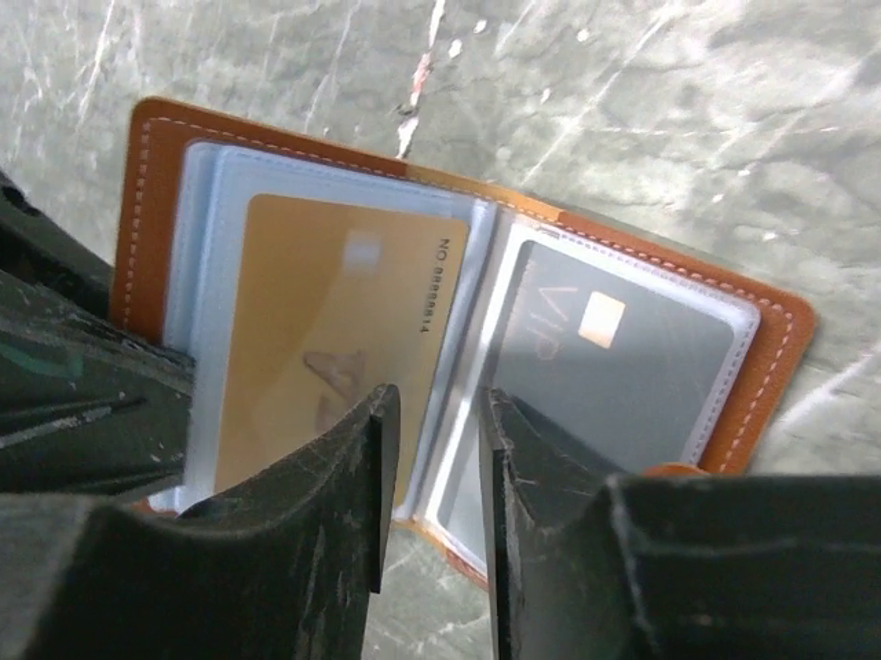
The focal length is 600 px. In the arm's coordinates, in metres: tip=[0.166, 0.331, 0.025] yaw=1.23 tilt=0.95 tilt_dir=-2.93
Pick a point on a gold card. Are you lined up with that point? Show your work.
Gold card: at (346, 267)
Going straight down, the gripper lands at: (473, 391)
Gap right in the image ≈ -0.010 m
Gap up in the image ≈ 0.034 m
Image right, in the arm's axes = (cos(yaw), sin(yaw)) = (cos(1.23), sin(1.23)) = (0.334, 0.942)
Image up, in the arm's axes = (-sin(yaw), cos(yaw)) = (-0.942, 0.334)
Move = gap right × image right + gap up × image up = -0.010 × (0.334, 0.942) + 0.034 × (-0.942, 0.334) = (-0.035, 0.002) m
Goal = tip + move = (0.166, 0.331) + (-0.035, 0.002) = (0.131, 0.333) m
Length of the move = √((-0.035)² + 0.002²) = 0.035 m
Lined up (within 0.02 m)? 0.035 ≥ 0.02, so no
